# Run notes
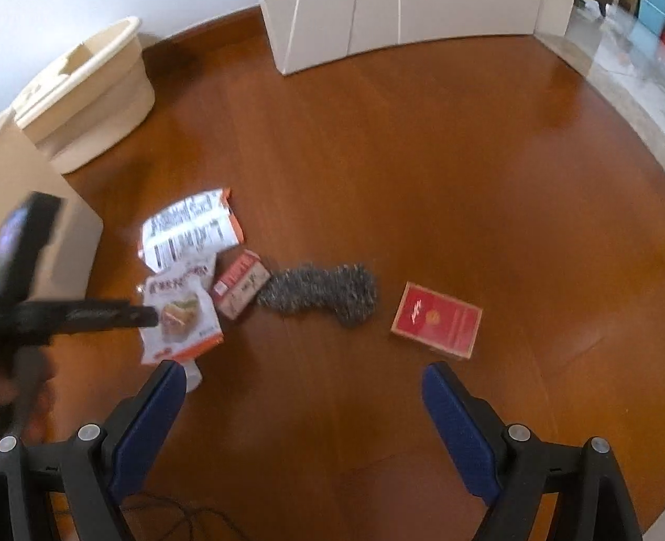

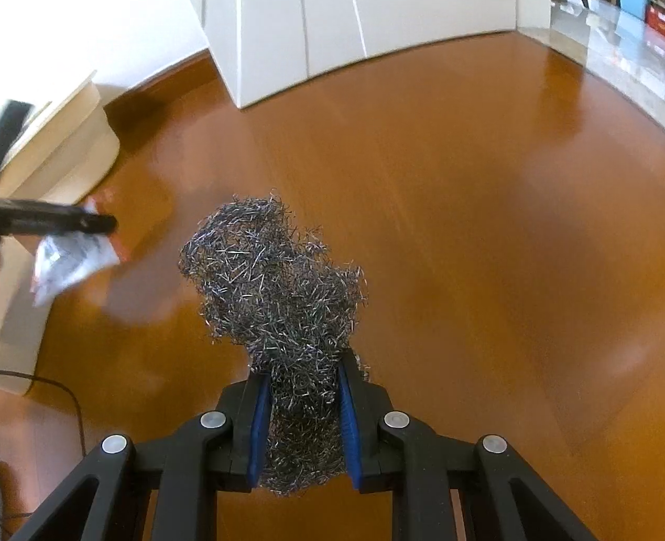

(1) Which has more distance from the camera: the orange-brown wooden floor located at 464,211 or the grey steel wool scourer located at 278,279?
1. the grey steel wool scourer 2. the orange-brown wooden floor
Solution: 2
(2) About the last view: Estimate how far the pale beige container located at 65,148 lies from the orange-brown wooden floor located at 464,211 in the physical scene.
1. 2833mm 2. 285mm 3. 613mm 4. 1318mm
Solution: 3
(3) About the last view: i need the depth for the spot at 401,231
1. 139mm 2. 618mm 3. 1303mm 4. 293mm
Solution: 4
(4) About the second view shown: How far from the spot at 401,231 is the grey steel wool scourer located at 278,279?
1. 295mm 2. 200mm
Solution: 2
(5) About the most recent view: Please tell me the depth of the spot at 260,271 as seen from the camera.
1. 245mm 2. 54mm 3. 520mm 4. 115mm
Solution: 4
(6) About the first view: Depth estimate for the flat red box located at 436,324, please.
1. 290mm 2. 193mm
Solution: 1
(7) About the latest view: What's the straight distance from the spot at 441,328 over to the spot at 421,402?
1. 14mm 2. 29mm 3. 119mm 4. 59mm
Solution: 4
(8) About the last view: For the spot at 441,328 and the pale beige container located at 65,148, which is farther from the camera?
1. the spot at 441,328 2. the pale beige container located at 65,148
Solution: 2
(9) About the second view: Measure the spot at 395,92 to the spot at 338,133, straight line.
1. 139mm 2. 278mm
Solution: 1
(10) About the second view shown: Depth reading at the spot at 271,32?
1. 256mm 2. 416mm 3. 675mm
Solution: 2
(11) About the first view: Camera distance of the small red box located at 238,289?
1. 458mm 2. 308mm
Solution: 2
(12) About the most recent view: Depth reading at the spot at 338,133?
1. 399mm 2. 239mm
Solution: 1
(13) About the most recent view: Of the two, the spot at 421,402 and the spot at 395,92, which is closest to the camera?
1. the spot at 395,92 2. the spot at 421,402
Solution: 2
